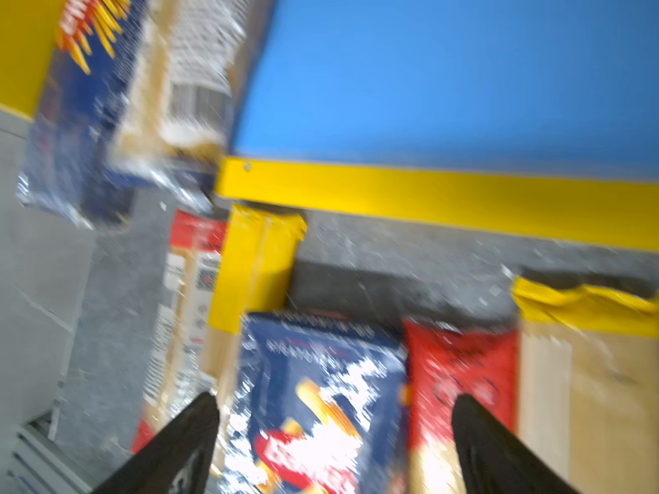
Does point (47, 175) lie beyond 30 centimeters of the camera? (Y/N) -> N
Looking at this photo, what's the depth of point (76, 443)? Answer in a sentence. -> The distance from the camera to point (76, 443) comes out to 42.1 centimeters.
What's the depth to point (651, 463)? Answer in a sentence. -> From where the picture was taken, point (651, 463) is about 17.3 centimeters away.
